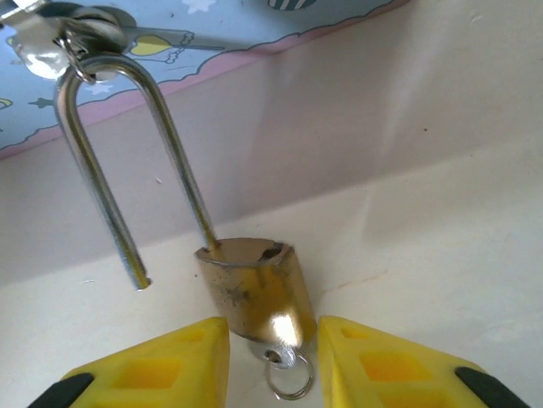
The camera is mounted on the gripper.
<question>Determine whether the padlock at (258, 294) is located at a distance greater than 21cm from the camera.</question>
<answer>no</answer>
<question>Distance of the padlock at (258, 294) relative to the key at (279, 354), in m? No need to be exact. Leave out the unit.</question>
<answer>0.02</answer>
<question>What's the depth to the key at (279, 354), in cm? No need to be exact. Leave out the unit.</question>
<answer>10</answer>
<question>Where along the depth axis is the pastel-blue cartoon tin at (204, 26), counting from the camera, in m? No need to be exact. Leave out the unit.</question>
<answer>0.08</answer>
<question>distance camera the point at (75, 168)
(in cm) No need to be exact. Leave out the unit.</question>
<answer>12</answer>
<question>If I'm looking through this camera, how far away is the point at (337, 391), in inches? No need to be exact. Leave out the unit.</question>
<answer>3</answer>
